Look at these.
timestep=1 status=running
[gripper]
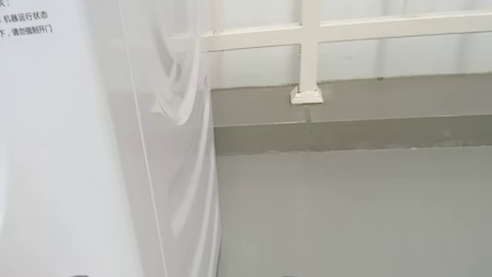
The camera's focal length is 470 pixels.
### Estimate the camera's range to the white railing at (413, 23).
1049 millimeters.

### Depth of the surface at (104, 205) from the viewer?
262 millimeters.

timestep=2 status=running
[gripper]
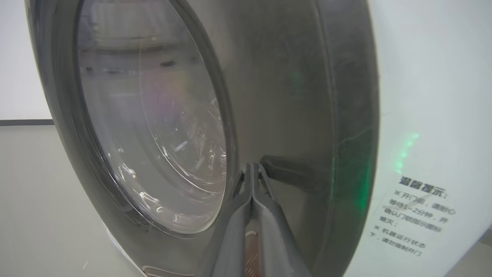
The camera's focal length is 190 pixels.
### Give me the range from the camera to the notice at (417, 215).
88 millimeters.

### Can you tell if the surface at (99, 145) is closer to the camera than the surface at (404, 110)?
No.

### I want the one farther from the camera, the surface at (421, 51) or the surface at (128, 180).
The surface at (128, 180).

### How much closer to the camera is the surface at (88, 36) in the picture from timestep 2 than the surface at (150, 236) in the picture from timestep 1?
85 millimeters.

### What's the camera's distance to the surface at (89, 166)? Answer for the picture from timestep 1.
251 millimeters.

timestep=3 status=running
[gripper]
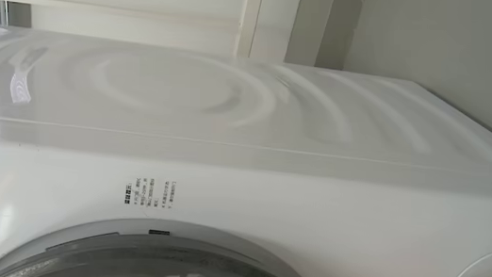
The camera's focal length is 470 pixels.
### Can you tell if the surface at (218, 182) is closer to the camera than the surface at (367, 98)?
Yes.

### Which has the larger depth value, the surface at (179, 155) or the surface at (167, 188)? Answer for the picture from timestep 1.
The surface at (179, 155).

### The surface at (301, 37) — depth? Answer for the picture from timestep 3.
1246 millimeters.

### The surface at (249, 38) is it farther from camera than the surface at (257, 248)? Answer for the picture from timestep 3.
Yes.

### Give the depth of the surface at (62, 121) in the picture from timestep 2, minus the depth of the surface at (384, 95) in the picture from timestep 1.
-835 millimeters.

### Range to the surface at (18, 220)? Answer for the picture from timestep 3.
407 millimeters.

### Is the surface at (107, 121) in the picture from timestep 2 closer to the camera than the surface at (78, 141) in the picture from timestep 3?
Yes.

